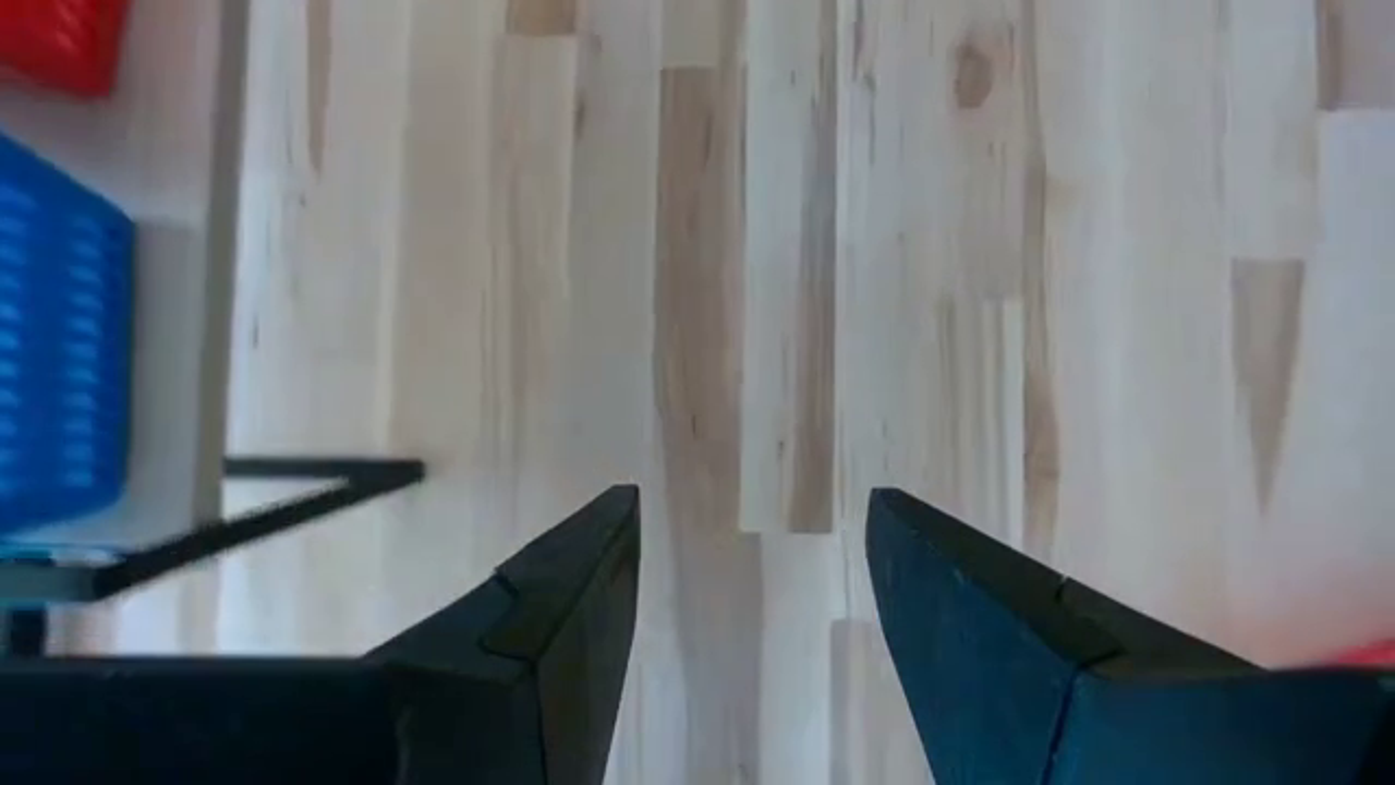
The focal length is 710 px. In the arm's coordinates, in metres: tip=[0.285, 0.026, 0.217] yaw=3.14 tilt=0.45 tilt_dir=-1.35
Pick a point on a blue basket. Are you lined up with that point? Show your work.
Blue basket: at (66, 232)
Where the gripper would land: (778, 482)
Offset right in the picture: about -0.190 m
Offset up in the picture: about 0.072 m
Picture right, in the arm's axes = (cos(yaw), sin(yaw)) = (cos(3.14), sin(3.14)) = (-1.000, 0.002)
Picture up, in the arm's axes = (-sin(yaw), cos(yaw)) = (-0.002, -1.000)
Move = offset right * picture right + offset up * picture up = -0.190 * (-1.000, 0.002) + 0.072 * (-0.002, -1.000) = (0.190, -0.072) m
Goal = tip + move = (0.285, 0.026) + (0.190, -0.072) = (0.475, -0.046) m
Length of the move = sqrt(0.190^2 + (-0.072)^2) = 0.203 m
Lined up (within 0.02 m)? 0.203 >= 0.02, so no
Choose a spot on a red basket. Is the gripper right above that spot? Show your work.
Red basket: at (40, 53)
Where the gripper would land: (778, 482)
Offset right in the picture: about -0.200 m
Offset up in the picture: about 0.123 m
Picture right, in the arm's axes = (cos(yaw), sin(yaw)) = (cos(3.14), sin(3.14)) = (-1.000, 0.002)
Picture up, in the arm's axes = (-sin(yaw), cos(yaw)) = (-0.002, -1.000)
Move = offset right * picture right + offset up * picture up = -0.200 * (-1.000, 0.002) + 0.123 * (-0.002, -1.000) = (0.200, -0.123) m
Goal = tip + move = (0.285, 0.026) + (0.200, -0.123) = (0.485, -0.097) m
Length of the move = sqrt(0.200^2 + (-0.123)^2) = 0.235 m
Lined up (within 0.02 m)? 0.235 >= 0.02, so no
